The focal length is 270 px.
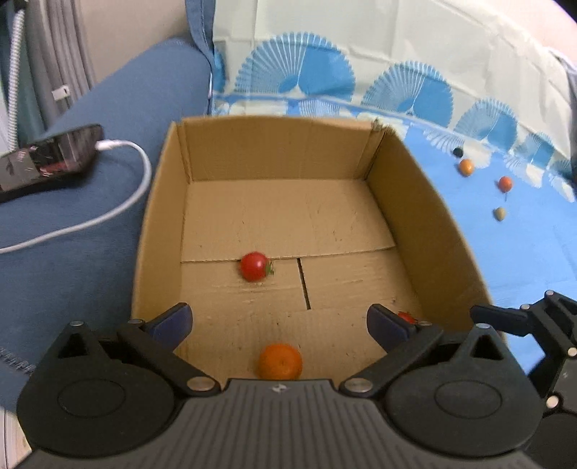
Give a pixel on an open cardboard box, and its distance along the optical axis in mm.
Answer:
[162,202], 230 mm

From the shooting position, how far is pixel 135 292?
156 mm

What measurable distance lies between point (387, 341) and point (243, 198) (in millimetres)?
277

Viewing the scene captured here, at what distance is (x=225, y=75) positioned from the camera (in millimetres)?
498

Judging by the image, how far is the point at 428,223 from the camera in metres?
0.267

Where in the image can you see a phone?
[47, 159]

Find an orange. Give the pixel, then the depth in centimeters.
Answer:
[280,362], 20.7 centimeters

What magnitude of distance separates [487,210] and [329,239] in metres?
0.396

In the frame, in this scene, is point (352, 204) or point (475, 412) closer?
point (475, 412)

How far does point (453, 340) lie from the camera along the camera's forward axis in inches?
3.11

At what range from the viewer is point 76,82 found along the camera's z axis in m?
0.531

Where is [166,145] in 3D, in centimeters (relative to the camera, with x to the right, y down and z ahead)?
(-11.8, -9.9, 24.4)

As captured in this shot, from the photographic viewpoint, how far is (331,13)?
411 mm

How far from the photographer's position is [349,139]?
33.1 centimetres

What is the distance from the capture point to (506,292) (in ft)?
1.075

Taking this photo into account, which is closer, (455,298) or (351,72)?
(455,298)

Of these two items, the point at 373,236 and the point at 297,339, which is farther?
the point at 373,236

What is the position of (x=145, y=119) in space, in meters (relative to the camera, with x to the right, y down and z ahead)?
(-0.164, -0.146, 0.268)

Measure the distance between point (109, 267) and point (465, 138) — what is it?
2.751ft

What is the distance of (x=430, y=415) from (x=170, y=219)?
0.854 feet

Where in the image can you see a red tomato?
(254,266)

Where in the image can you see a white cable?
(124,206)
